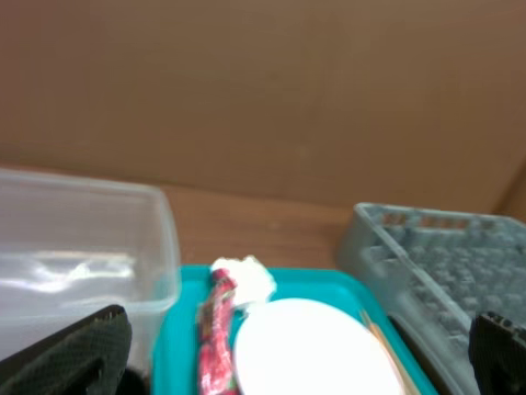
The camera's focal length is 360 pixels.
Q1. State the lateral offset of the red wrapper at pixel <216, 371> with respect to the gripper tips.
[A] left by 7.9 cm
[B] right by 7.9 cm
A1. [A]

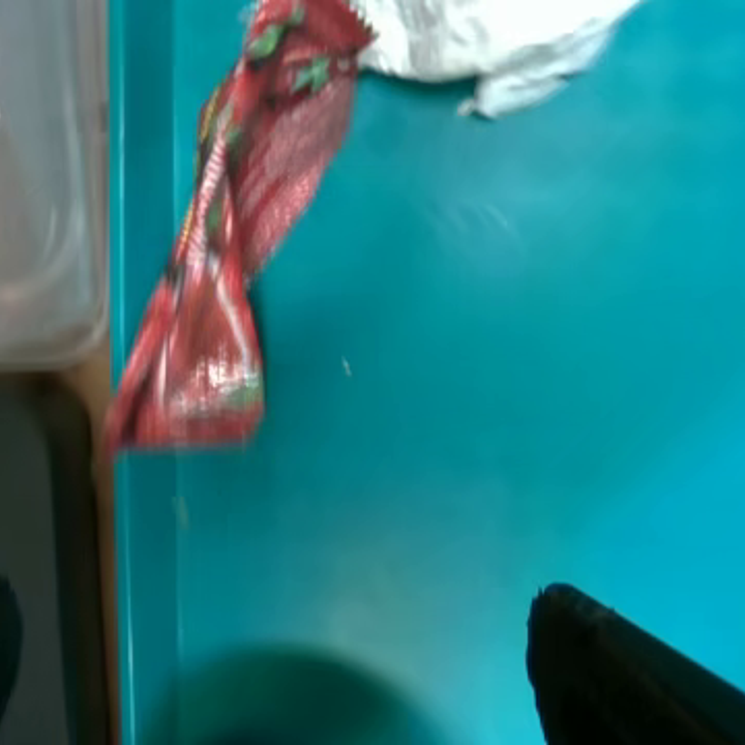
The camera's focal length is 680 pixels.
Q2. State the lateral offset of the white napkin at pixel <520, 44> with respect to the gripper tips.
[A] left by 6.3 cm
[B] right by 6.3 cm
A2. [B]

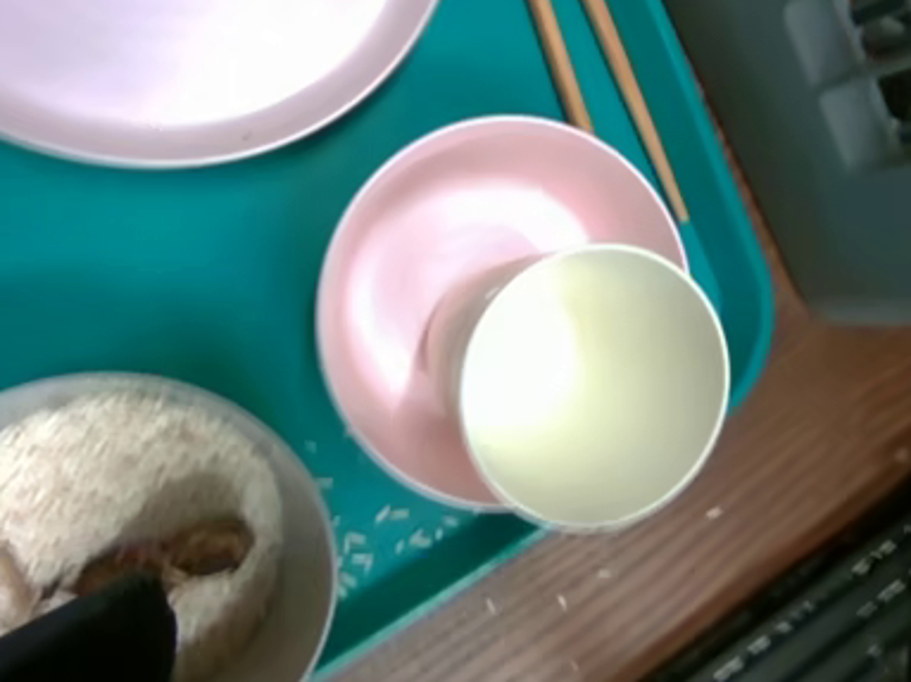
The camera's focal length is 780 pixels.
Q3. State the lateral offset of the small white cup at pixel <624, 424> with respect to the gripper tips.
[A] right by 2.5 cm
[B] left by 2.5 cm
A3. [A]

